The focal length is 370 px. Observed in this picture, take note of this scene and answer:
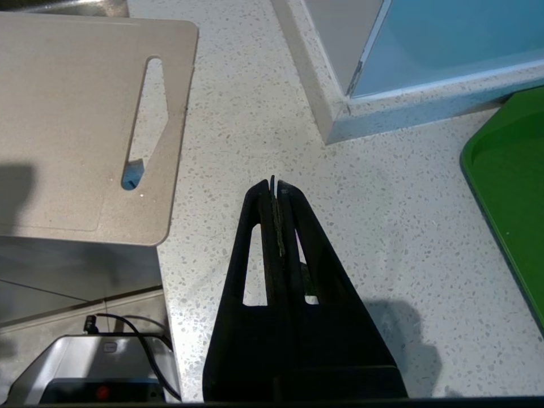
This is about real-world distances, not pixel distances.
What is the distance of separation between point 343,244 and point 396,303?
60 millimetres

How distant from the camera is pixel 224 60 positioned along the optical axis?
35.7 centimetres

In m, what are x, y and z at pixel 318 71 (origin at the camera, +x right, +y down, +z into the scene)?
(0.037, -0.106, 0.297)

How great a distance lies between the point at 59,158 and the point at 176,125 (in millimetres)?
111

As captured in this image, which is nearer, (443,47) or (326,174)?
(443,47)

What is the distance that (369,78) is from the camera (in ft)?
0.901

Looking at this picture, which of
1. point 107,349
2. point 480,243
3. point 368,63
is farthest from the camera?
point 107,349

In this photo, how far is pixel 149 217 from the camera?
304 mm

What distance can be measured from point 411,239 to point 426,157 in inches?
3.07

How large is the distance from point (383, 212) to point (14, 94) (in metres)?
0.365

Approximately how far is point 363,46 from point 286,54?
13.5 centimetres

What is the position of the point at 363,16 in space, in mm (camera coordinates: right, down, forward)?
(57, -117, 234)

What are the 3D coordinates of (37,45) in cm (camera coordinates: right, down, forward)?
(-24.3, -16.4, 35.7)

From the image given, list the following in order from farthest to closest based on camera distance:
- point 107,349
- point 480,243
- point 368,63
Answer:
point 107,349 > point 480,243 > point 368,63

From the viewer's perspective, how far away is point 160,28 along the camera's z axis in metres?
0.370

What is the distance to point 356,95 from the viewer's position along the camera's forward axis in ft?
0.950

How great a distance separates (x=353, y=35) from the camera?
0.828ft

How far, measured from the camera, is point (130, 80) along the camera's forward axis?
0.348 metres

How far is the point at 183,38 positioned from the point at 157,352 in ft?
2.713

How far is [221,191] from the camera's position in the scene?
314mm

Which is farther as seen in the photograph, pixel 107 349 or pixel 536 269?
pixel 107 349

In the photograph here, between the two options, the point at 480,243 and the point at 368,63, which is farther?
the point at 480,243

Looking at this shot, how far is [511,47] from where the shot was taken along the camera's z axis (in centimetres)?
28.8
